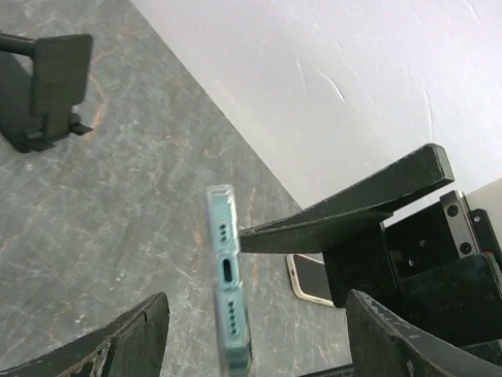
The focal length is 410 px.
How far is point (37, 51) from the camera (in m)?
0.313
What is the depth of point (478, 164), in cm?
67.5
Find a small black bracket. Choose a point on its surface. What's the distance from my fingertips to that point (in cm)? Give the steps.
Where the fingertips would meet: pixel (256, 295), depth ≈ 14.9 cm
Small black bracket: pixel (12, 94), depth ≈ 38.2 cm
Forward = object depth - fingertip depth = 38.2 - 14.9 = 23.3 cm
Right of the fingertips ≈ -23.5 cm
Down from the fingertips ≈ -16.2 cm
Straight-line distance = √(forward² + right² + down²) = √(23.3² + (-23.5)² + (-16.2)²) = 36.8 cm
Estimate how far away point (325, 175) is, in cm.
75.4
